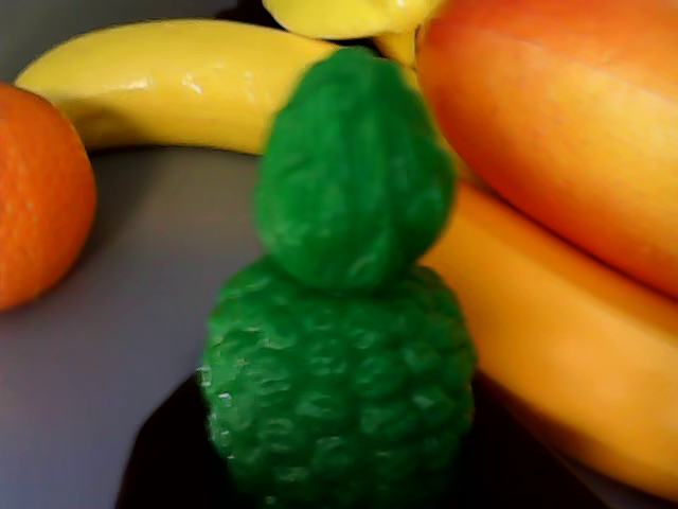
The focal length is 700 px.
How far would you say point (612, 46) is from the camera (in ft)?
0.352

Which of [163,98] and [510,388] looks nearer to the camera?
[510,388]

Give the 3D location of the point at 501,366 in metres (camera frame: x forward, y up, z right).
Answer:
(0.114, -0.019, 0.023)

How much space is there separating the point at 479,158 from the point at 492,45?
0.021 m

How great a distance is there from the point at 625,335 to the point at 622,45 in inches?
1.79

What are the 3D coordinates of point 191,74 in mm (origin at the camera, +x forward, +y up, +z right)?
(181, 47, -45)

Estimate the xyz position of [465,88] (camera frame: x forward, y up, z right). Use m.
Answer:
(0.125, 0.029, 0.019)

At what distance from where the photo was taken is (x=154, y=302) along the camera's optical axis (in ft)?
0.493

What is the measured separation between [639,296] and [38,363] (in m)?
0.113

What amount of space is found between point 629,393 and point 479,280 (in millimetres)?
30

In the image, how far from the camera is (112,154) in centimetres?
20.2

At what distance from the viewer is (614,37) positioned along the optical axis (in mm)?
107

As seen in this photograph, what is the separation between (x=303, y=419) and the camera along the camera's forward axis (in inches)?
3.29

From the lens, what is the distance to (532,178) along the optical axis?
12.0 cm

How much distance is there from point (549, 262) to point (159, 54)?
12.1 cm

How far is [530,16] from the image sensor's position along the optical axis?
0.381ft

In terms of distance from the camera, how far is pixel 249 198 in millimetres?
188

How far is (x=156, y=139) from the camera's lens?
0.636 feet

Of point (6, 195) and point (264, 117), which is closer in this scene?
point (6, 195)

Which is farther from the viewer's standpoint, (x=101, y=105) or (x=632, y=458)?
(x=101, y=105)
